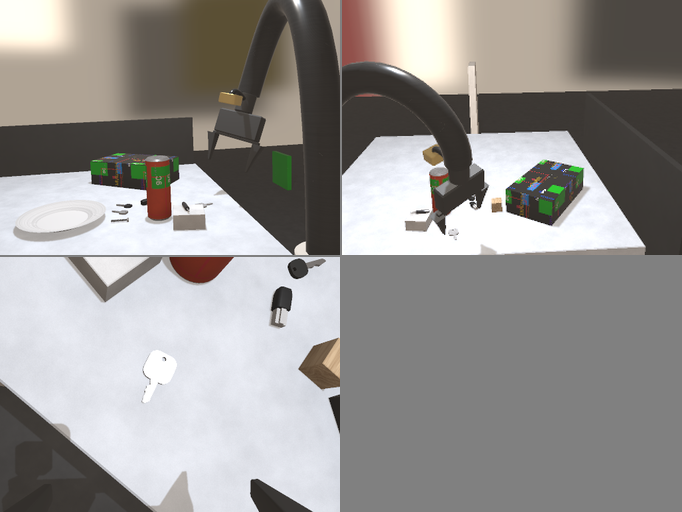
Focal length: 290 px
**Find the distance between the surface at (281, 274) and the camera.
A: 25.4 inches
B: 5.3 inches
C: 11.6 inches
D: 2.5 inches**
C

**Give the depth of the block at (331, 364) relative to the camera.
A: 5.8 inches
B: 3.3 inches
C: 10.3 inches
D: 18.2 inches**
C

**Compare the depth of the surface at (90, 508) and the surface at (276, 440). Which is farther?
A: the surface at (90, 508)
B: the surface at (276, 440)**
A

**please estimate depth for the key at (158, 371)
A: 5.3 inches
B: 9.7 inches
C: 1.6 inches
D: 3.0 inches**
B

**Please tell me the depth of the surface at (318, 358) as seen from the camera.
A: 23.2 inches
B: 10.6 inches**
B

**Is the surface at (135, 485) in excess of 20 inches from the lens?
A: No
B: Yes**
A

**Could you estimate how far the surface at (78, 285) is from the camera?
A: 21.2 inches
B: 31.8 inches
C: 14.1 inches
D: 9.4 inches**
D

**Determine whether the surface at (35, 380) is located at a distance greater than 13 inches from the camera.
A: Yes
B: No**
B

